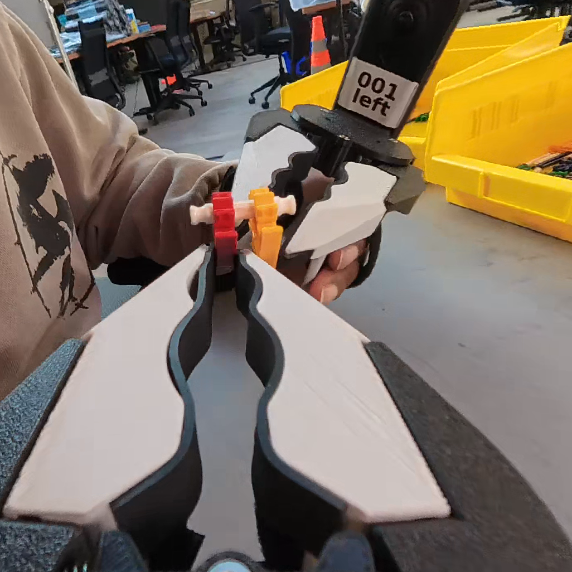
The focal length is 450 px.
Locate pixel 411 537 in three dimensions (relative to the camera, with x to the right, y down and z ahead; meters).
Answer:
(0.016, 0.034, 0.063)

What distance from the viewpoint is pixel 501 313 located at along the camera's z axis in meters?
0.319

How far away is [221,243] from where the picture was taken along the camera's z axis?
0.446 ft

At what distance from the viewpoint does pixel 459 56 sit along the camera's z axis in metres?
0.685

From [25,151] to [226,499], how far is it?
258 mm

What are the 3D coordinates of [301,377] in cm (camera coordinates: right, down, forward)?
(0.2, 1.8, 8.7)

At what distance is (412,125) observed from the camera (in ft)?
2.223

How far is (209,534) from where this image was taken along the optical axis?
0.690ft

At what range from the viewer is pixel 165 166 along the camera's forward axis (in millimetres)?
390

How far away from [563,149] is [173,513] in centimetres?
54.5

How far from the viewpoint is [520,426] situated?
242 mm

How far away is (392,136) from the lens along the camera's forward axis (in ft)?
0.940

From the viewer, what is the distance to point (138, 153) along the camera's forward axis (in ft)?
1.367

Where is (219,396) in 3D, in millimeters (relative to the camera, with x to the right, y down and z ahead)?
(-45, 72, 286)
